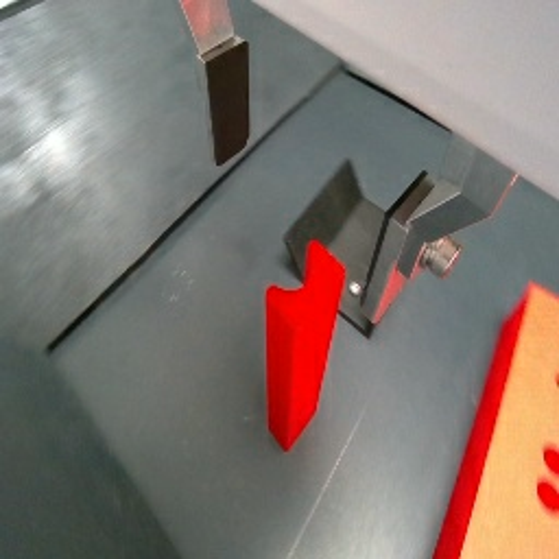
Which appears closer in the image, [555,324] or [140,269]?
[555,324]

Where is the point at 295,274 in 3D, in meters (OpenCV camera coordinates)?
(0.024, -0.006, 0.363)

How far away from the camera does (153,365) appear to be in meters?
0.316

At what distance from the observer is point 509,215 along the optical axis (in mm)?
402

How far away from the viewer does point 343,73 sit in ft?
1.786

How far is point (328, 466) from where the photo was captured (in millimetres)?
276

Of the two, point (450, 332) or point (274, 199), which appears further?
point (274, 199)

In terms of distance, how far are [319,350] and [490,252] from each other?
0.277m

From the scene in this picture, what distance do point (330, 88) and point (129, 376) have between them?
41.9 centimetres

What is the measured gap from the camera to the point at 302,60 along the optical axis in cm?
50.2

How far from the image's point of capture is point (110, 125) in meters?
0.352

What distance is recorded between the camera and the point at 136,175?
1.191 ft

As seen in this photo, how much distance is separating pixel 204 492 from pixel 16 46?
1.122 feet

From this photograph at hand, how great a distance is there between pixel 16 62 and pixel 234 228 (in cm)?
23.3

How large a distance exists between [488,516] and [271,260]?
0.245m

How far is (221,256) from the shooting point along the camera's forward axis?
37.4 cm

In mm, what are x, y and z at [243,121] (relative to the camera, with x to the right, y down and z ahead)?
(-13, -52, 146)

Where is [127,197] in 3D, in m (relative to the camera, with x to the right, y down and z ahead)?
(-0.152, -0.066, 0.357)

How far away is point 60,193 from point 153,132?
0.107 m

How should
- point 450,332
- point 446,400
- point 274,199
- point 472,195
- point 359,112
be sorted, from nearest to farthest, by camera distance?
point 472,195
point 446,400
point 450,332
point 274,199
point 359,112

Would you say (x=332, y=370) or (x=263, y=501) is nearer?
(x=263, y=501)

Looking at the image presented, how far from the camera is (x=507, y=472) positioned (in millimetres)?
226

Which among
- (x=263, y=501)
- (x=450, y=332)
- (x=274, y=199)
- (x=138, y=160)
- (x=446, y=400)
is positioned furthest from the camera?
(x=274, y=199)
